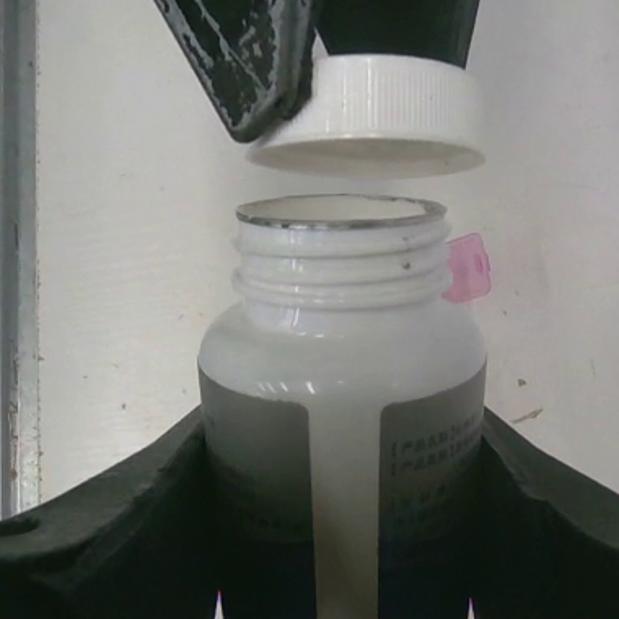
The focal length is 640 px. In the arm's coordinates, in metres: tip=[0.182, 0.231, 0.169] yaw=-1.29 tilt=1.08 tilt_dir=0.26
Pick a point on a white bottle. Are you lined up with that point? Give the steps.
White bottle: pixel (344, 372)
Where the gripper would land if it went straight down: (346, 410)
Gap right in the picture ~ -0.002 m
Gap up in the picture ~ 0.001 m
Picture right, in the arm's axes = (cos(yaw), sin(yaw)) = (cos(-1.29), sin(-1.29)) = (0.277, -0.961)
Picture up, in the arm's axes = (-sin(yaw), cos(yaw)) = (0.961, 0.277)
Move = gap right * picture right + gap up * picture up = -0.002 * (0.277, -0.961) + 0.001 * (0.961, 0.277) = (0.000, 0.002) m
Target = tip + move = (0.182, 0.231) + (0.000, 0.002) = (0.182, 0.233) m
Length of the move = sqrt(0.000**2 + 0.002**2) = 0.002 m
Lined up (within 0.02 m)? 0.002 < 0.02, so yes
